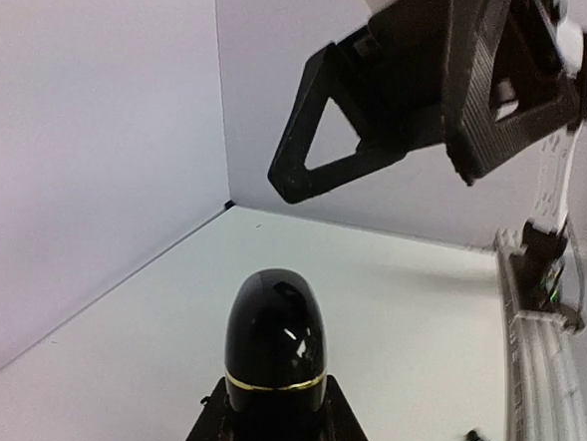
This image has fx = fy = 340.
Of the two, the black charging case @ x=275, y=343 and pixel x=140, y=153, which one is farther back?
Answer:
Pixel x=140, y=153 sits farther back.
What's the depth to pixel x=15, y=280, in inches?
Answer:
I'd estimate 16.6 inches.
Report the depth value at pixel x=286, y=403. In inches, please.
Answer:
It's 2.6 inches away.
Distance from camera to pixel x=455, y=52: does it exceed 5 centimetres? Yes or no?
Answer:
yes
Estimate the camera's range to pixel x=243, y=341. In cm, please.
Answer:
It's about 6.9 centimetres away.
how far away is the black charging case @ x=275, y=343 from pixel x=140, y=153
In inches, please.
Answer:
That's roughly 26.7 inches.
